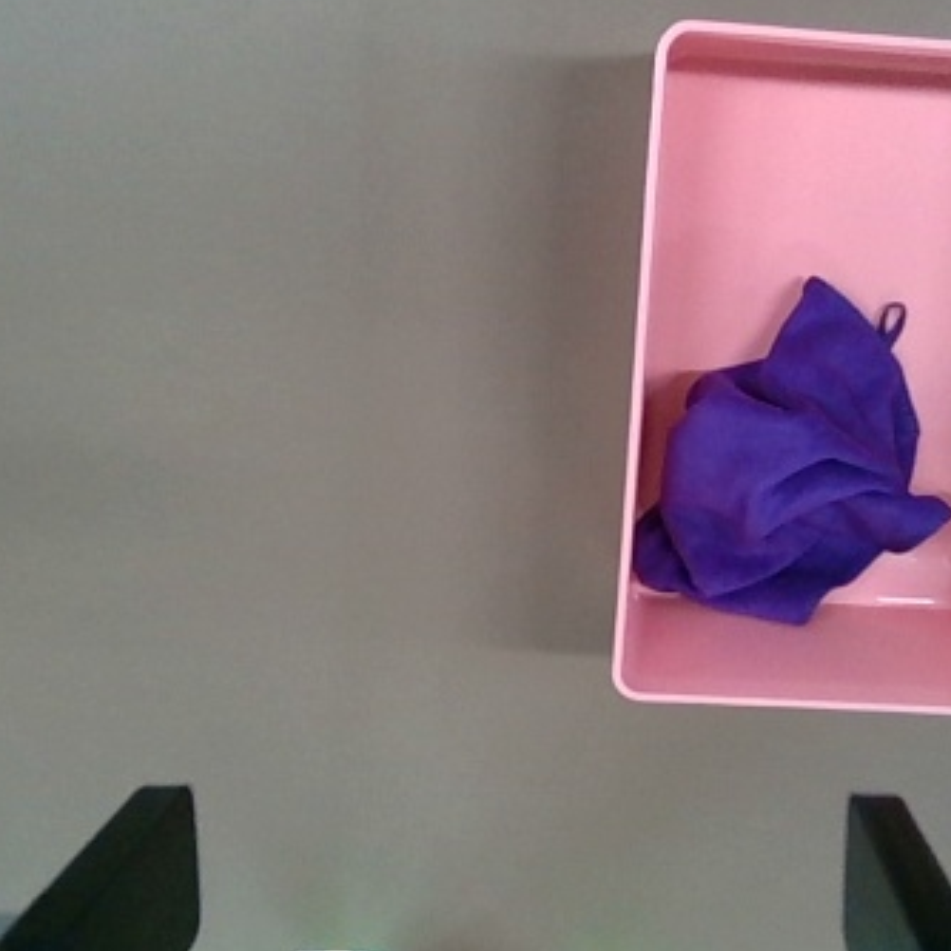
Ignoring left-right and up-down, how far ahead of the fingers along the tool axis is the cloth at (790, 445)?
approx. 39.2 centimetres
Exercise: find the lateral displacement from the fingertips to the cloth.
right: 10.7 centimetres
